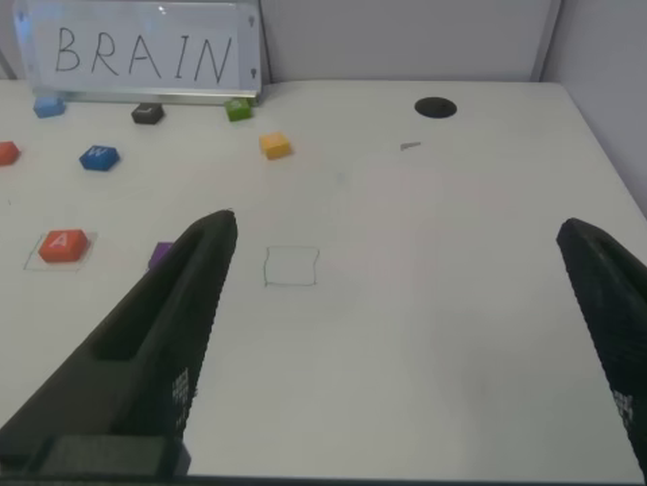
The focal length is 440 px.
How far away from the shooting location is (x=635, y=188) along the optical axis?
18.44 inches

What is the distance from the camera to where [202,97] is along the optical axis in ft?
2.079

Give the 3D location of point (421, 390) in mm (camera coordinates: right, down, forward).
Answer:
(73, 109, 317)

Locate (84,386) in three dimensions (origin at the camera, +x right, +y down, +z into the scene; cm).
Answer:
(-3.9, 2.3, 7.4)

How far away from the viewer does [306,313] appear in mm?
376

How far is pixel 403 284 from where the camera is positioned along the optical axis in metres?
0.390

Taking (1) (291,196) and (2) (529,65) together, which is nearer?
(1) (291,196)

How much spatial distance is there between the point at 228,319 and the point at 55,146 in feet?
1.254

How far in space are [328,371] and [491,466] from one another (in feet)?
0.430

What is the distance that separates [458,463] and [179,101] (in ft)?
1.906

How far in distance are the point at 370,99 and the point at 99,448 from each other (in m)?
0.618

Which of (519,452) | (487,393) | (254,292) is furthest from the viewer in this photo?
(254,292)

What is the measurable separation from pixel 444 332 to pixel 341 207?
180 millimetres

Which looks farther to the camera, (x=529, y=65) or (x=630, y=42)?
(x=529, y=65)

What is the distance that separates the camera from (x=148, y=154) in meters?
0.560

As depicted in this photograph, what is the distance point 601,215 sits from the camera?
16.99 inches

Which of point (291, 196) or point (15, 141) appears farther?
point (15, 141)

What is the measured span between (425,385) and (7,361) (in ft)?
1.076

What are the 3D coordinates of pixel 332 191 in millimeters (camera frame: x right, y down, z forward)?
(11, -58, 489)

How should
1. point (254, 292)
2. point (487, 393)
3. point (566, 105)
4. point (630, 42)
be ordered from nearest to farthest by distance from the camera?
point (487, 393)
point (254, 292)
point (630, 42)
point (566, 105)

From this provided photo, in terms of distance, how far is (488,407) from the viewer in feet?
0.996

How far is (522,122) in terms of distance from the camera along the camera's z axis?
564 millimetres

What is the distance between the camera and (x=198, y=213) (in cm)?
47.6
